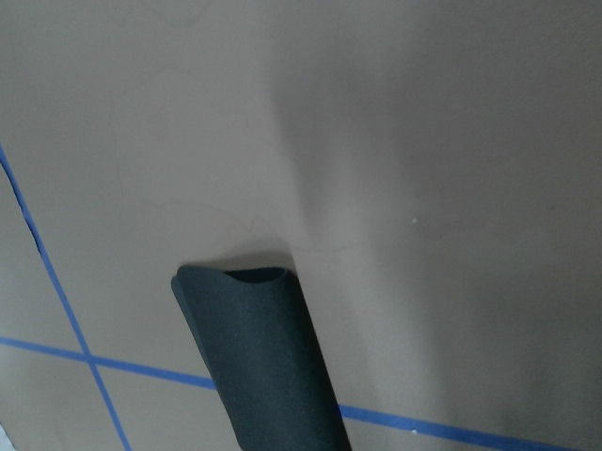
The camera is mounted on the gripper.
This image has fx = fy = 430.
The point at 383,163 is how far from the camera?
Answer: about 19.7 cm
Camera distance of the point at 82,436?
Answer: about 45.5 cm
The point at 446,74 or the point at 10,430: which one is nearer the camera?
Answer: the point at 446,74
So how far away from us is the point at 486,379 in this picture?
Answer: about 21.6 cm
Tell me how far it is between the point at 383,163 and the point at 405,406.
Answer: about 14.2 cm
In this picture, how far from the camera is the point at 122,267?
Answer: about 31.3 cm
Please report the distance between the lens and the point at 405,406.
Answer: about 24.6 cm
